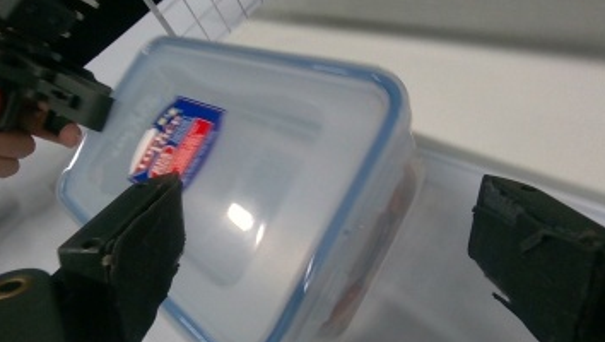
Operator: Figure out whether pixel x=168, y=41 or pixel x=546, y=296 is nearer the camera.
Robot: Pixel x=546, y=296
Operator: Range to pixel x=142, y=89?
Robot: 0.224m
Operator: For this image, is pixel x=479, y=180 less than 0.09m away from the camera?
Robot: No
